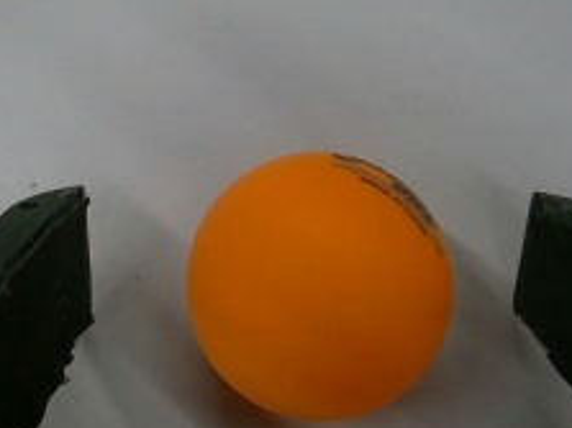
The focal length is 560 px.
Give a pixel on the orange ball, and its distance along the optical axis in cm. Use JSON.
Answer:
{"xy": [321, 285], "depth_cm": 7.4}

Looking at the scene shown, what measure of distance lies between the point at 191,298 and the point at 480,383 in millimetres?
56

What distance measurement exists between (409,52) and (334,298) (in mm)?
80

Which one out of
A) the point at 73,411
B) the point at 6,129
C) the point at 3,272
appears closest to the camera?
the point at 3,272

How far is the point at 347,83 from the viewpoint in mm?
128

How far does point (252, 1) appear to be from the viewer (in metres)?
0.14

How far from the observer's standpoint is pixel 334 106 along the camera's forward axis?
4.92 inches

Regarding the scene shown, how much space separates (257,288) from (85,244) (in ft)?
0.10

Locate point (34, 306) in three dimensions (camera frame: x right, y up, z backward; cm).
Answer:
(-3.2, -1.2, -6.9)

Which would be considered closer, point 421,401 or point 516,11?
point 421,401

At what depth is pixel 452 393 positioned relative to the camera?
0.10 m

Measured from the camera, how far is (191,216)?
4.46 inches

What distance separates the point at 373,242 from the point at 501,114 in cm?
6.9

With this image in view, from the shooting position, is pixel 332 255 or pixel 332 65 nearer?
pixel 332 255

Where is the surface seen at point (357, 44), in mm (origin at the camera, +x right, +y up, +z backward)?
(17, 41, -132)

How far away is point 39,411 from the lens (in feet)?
0.24

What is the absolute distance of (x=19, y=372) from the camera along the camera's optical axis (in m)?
0.07

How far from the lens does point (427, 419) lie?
3.99 inches
